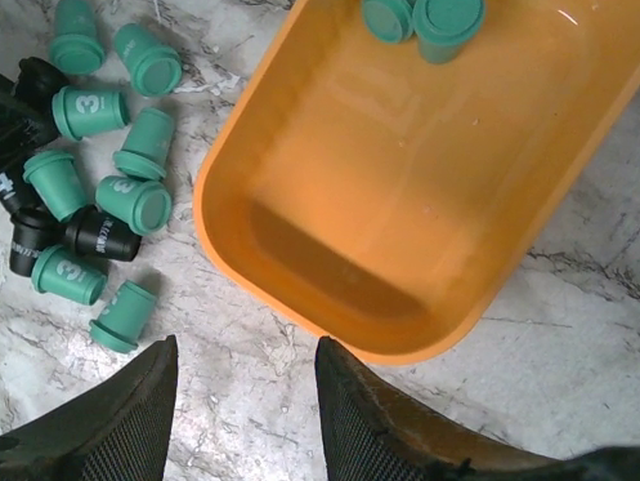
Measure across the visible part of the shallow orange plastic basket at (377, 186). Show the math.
Physical span ≈ 16.1 cm
Edge pixels: (287, 22), (555, 204)
Apparent span = √((555 - 287)² + (204 - 22)²) = 324 px
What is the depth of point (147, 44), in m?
0.32
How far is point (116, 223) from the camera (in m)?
0.33
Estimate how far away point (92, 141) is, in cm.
36.2
